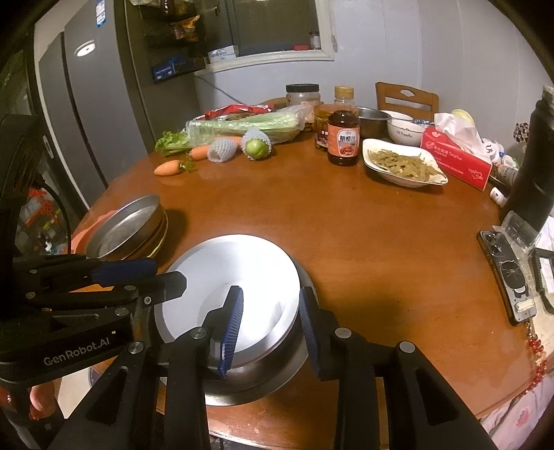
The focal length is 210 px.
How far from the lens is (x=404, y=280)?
195mm

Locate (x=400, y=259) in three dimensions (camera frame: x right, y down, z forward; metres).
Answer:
(0.146, 0.026, 0.215)

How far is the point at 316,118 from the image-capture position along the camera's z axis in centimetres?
39.7

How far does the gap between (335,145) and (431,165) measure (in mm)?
204

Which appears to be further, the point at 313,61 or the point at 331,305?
the point at 313,61

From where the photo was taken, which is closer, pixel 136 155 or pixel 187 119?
pixel 136 155

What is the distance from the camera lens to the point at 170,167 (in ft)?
1.37

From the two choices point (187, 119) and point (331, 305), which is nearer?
point (331, 305)

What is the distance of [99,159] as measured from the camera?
883 millimetres

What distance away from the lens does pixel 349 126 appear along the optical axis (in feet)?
1.05

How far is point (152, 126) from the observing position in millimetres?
842

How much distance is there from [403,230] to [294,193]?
0.560ft

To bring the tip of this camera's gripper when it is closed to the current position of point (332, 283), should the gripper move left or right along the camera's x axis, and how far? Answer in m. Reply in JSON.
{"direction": "right", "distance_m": 0.059}

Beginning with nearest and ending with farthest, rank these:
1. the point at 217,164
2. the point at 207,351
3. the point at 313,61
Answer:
the point at 207,351 → the point at 217,164 → the point at 313,61

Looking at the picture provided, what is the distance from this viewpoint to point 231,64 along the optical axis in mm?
1035

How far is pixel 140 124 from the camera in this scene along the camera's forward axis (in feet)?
2.47

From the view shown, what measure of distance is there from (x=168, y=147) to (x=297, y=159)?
0.35m

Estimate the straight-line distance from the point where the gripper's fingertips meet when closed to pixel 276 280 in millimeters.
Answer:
37

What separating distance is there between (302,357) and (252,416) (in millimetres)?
74

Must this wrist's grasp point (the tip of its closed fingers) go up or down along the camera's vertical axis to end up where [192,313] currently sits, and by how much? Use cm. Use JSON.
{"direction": "down", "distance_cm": 2.8}

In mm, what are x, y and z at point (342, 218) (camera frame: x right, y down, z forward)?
(92, -24, 273)

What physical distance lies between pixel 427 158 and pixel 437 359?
38.3 cm

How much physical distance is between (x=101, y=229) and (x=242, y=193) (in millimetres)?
243

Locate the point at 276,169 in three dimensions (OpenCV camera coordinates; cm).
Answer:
(0.7, -12.8, 38.9)

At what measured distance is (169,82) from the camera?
0.87 metres

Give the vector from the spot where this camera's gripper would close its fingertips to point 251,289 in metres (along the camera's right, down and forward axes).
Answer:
(-0.020, 0.010, 0.054)

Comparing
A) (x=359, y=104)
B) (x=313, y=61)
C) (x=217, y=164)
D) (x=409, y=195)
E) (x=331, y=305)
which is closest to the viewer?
(x=331, y=305)
